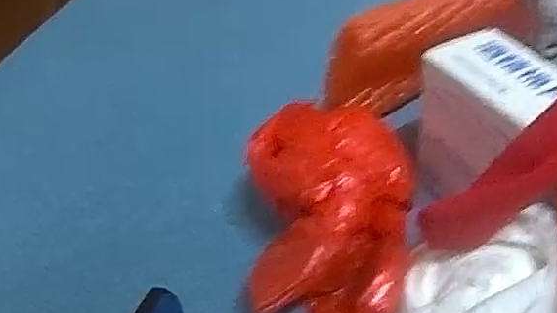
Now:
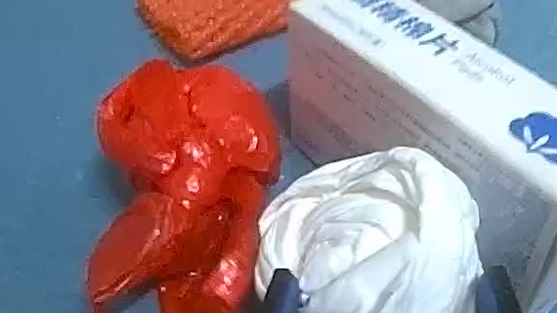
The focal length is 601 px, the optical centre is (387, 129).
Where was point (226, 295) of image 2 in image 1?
[375, 312]
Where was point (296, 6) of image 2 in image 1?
[429, 56]
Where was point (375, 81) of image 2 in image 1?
[505, 121]
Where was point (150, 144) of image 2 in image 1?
[307, 175]
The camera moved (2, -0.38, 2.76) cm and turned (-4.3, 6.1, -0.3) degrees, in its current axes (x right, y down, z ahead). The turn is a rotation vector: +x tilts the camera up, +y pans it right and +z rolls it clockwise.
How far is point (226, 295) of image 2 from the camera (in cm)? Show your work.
Match in image 1: (375, 312)
Lens distortion: too large to triangulate
Estimated depth ≈ 14.2 cm
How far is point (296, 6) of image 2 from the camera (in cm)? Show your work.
Match in image 1: (429, 56)
Lens distortion: small
With the camera's turn undone = (429, 56) rotated by (4.3, -6.1, 0.3) degrees = (366, 10)
Shift in x = 366 - 296 = 70 px
Pixels from centre = 366 - 387 = -21 px
Depth = (focal length * move right - pixels from centre * move ahead) / shift = (601 * 2 - (-21) * 2.76) / 70 = (1202 - (-57.96)) / 70 = 1259.96 / 70 = 18.0 cm
